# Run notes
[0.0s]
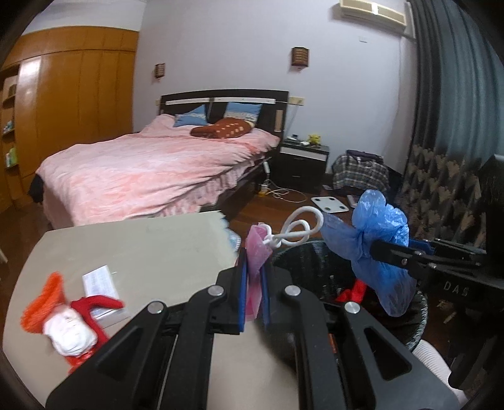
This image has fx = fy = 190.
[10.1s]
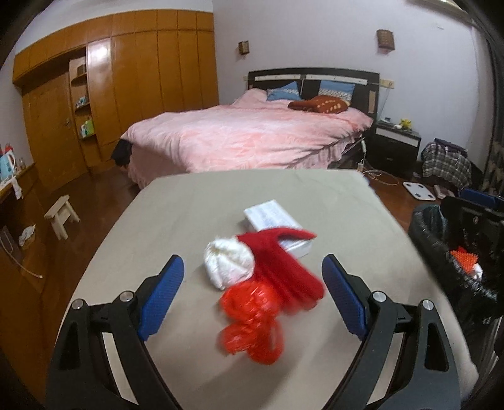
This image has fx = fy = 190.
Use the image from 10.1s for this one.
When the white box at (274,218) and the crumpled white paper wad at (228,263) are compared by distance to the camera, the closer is the crumpled white paper wad.
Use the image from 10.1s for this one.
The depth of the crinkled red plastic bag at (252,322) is 157mm.
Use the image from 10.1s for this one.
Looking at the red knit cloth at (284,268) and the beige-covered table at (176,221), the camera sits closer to the red knit cloth.
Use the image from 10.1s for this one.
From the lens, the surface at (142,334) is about 52mm away.
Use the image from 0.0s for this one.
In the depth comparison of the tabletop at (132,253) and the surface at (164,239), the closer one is the tabletop at (132,253).
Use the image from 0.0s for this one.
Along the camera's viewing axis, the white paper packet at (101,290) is 212mm out.
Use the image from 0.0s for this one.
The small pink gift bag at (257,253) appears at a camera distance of 95mm.
